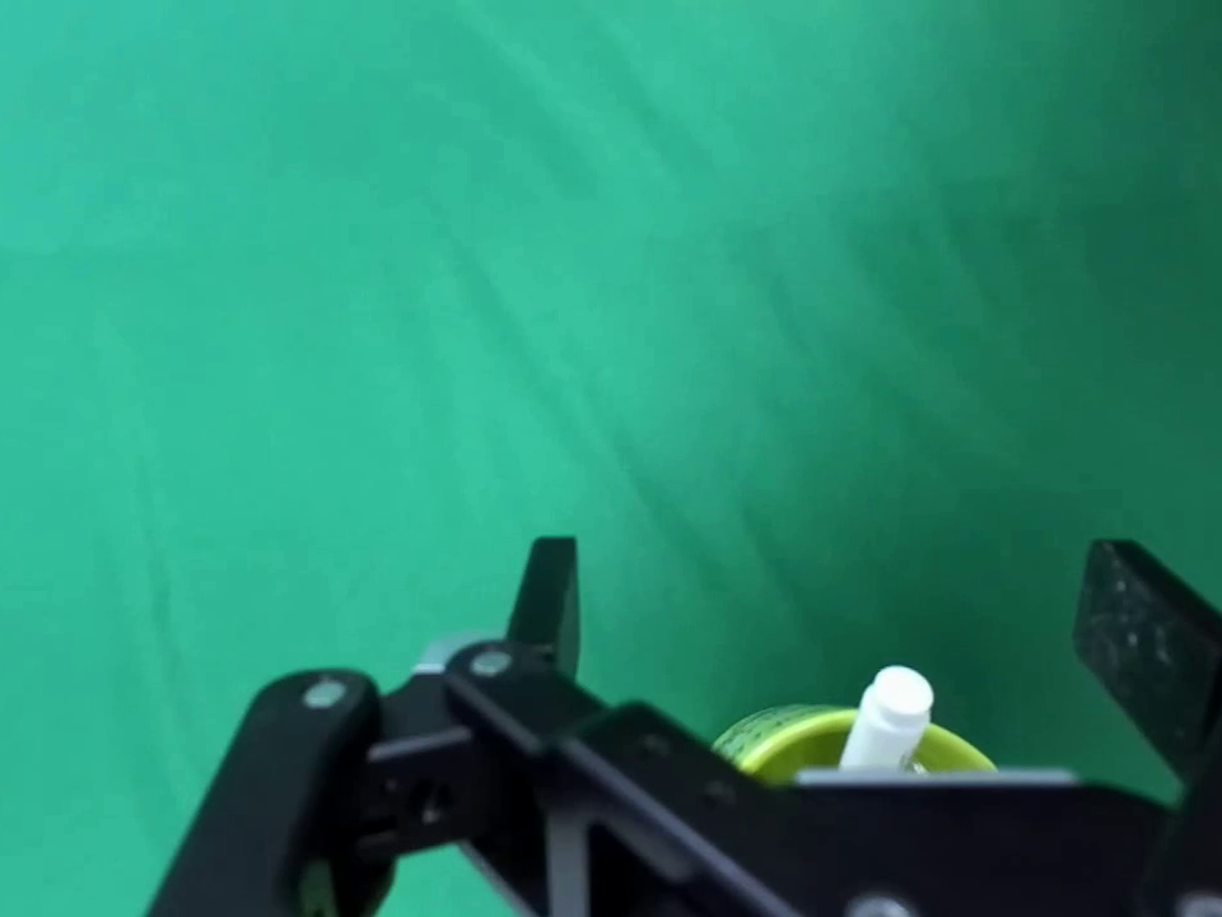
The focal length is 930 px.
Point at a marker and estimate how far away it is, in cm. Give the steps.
Location: (887, 718)
Endpoints: (859, 712), (922, 735)
Size in the image = sqrt((922 - 859)^2 + (735 - 712)^2) = 67 px
True size: about 1.4 cm
Distance from the camera = focal length * true size / size in the image = 930 * 1.4 / 67 = 19.4 cm
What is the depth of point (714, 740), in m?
0.312
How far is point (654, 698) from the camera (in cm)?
31.5
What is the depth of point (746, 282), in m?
0.346
